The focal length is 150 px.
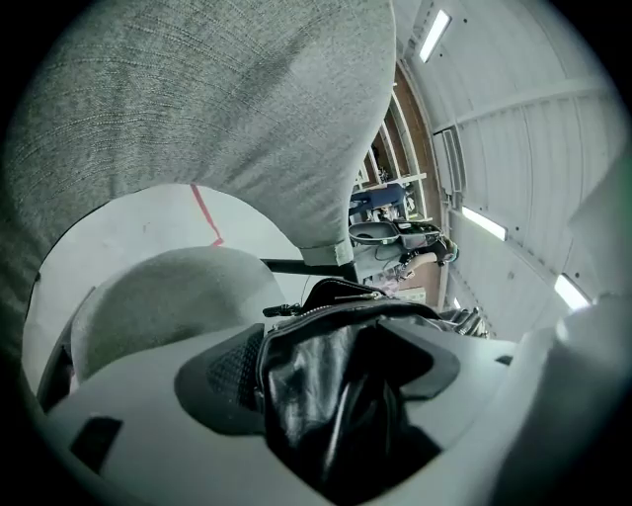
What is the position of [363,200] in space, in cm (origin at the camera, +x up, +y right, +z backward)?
(105.7, 93.2, -280.9)

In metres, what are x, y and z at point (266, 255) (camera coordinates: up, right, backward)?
(-0.016, -0.348, -0.989)

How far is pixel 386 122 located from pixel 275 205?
4.060 m

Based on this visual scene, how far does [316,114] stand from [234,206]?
861mm

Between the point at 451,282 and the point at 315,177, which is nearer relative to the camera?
the point at 315,177

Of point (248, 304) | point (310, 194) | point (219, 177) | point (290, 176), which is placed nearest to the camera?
point (219, 177)

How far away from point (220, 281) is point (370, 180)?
12.138ft

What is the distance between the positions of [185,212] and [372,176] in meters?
3.571

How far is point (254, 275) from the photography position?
315mm

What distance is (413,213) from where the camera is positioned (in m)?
3.142

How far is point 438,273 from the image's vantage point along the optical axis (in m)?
3.907

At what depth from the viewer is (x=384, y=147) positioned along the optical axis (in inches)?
111.44

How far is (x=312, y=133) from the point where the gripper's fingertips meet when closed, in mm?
189

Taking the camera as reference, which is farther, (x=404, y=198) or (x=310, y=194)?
(x=404, y=198)

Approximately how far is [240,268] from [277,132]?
25.2cm

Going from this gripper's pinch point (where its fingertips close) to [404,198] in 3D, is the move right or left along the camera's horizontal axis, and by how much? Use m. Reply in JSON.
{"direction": "right", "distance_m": 1.878}

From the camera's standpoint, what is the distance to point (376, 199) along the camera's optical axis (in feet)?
8.650

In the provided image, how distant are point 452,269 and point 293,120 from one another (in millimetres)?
5320

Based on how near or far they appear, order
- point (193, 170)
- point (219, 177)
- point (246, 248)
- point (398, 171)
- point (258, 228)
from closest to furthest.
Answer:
1. point (193, 170)
2. point (219, 177)
3. point (246, 248)
4. point (258, 228)
5. point (398, 171)

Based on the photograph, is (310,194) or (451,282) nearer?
(310,194)

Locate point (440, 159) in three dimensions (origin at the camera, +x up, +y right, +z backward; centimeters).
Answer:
(210.6, 278.4, -245.1)

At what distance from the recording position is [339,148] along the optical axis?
165mm

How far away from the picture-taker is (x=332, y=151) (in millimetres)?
167

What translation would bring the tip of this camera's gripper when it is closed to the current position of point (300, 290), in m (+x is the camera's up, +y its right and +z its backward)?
(-0.266, -0.149, -1.150)

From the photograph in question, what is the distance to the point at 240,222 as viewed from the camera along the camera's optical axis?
0.830m

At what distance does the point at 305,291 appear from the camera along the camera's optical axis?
131.3cm

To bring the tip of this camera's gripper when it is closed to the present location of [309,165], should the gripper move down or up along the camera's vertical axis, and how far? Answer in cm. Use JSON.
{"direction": "up", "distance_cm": 16.7}
